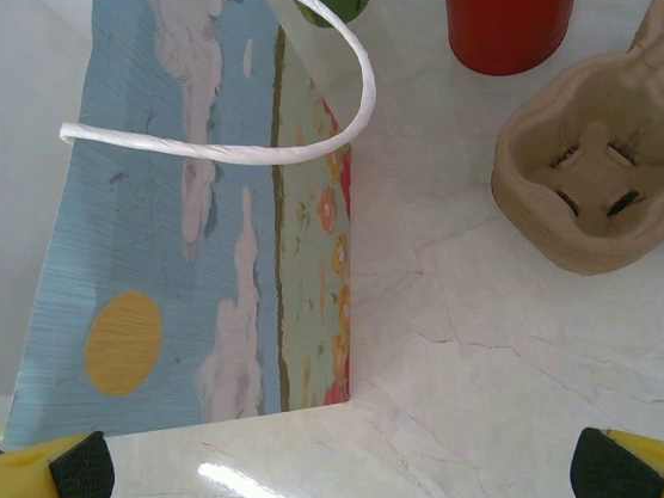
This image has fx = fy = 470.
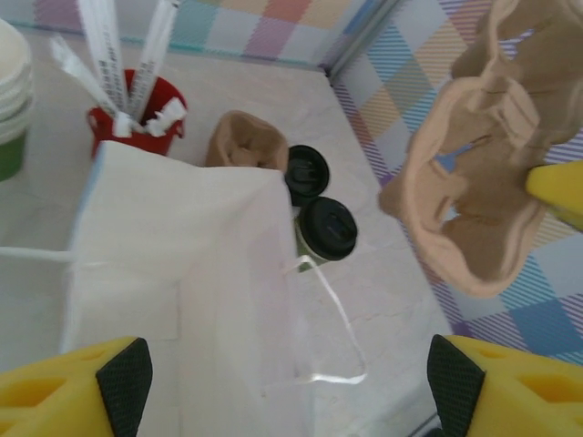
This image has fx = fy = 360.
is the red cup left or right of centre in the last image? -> left
